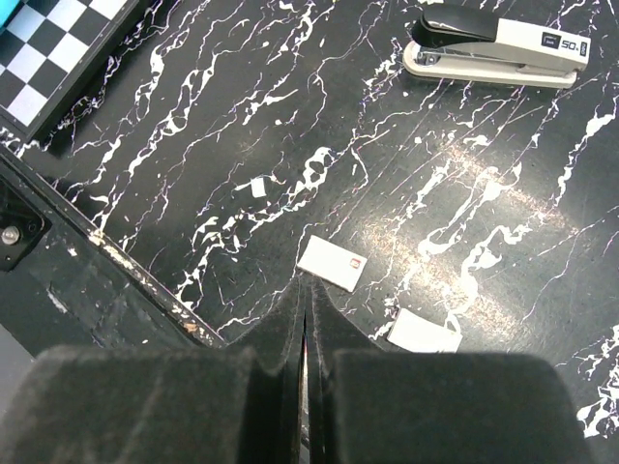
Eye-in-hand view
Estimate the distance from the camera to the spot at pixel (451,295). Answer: ~326 mm
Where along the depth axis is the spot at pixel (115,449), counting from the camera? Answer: ~29 mm
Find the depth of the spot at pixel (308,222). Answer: ~355 mm
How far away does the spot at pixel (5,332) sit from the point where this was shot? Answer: ~384 mm
